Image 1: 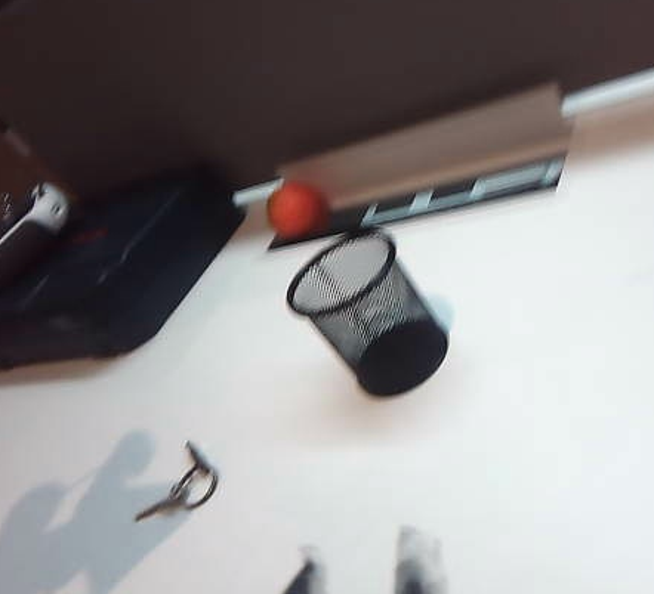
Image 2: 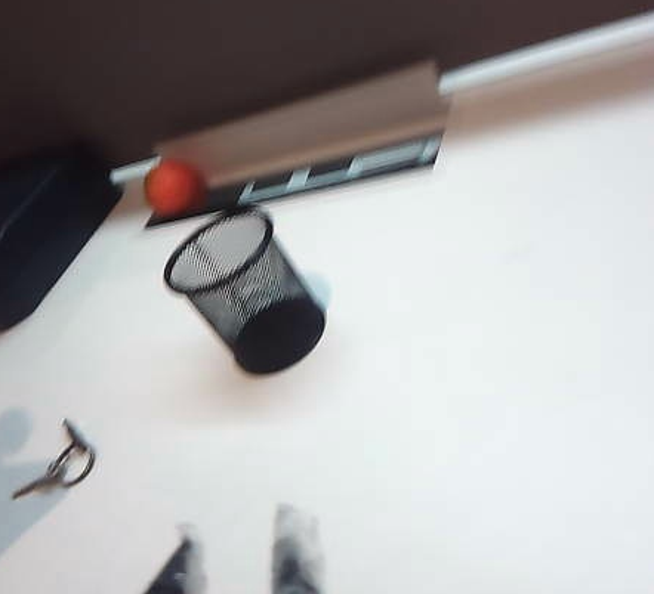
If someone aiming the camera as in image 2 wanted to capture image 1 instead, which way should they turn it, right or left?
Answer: left
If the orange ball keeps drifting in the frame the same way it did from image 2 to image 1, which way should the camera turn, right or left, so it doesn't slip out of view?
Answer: right
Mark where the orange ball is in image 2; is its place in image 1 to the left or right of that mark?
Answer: right
